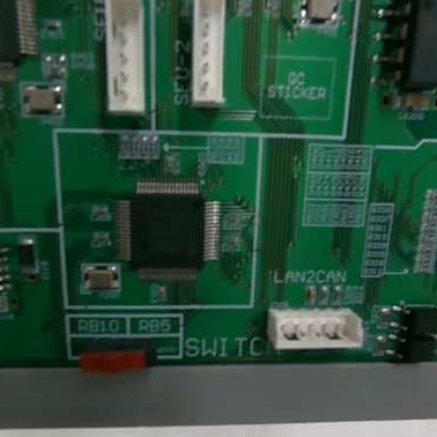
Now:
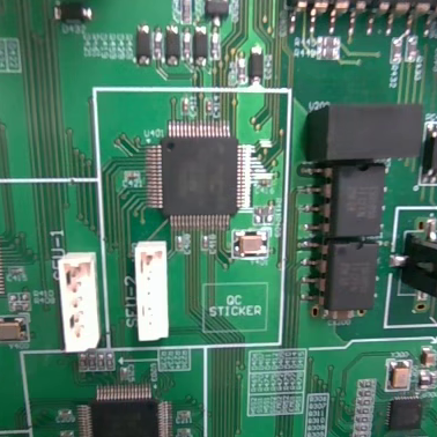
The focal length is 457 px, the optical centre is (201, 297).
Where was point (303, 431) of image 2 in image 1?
[362, 249]
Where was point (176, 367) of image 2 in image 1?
[227, 158]
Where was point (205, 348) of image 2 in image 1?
[260, 137]
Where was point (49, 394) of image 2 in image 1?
[83, 185]
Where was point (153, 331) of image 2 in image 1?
[207, 96]
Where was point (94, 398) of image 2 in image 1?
[134, 192]
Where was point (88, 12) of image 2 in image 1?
out of view
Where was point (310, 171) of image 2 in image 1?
out of view
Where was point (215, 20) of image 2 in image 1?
out of view
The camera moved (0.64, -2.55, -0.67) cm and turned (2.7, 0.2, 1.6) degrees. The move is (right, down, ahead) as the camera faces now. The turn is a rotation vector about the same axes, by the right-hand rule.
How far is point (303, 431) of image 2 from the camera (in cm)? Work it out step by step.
Match in image 1: (362, 249)
Lens distortion: small
With the camera's turn undone = (362, 249) rotated by (-2.7, -0.2, -1.6) degrees = (358, 266)
Parallax in y = 266 - 431 = -165 px
Pixels from centre = 266 - 297 = -31 px
Depth = (focal length × move down - pixels from centre × move ahead) / parallax = (457 × (-2.55) - (-31) × (-0.67)) / (-165) = (-1165.35 - 20.77) / (-165) = -1186.12 / (-165) = 7.2 cm
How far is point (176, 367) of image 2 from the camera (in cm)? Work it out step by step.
Match in image 1: (227, 158)
Lens distortion: small
With the camera's turn undone = (227, 158) rotated by (-2.7, -0.2, -1.6) degrees = (222, 181)
Parallax in y = 181 - 367 = -186 px
Pixels from centre = 181 - 297 = -116 px
Depth = (focal length × move down - pixels from centre × move ahead) / parallax = (457 × (-2.55) - (-116) × (-0.67)) / (-186) = (-1165.35 - 77.72) / (-186) = -1243.07 / (-186) = 6.7 cm
